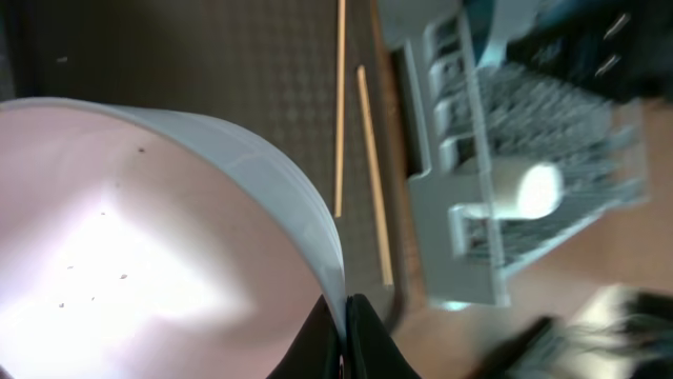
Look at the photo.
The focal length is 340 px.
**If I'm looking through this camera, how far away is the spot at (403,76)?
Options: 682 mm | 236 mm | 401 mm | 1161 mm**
401 mm

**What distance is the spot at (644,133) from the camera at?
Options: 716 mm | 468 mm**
716 mm

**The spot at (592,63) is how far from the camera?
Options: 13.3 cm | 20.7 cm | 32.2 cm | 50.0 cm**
20.7 cm

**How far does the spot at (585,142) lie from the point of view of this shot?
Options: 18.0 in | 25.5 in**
25.5 in

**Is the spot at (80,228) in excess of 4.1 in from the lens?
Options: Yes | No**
Yes

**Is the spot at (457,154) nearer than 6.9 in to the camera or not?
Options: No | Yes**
No

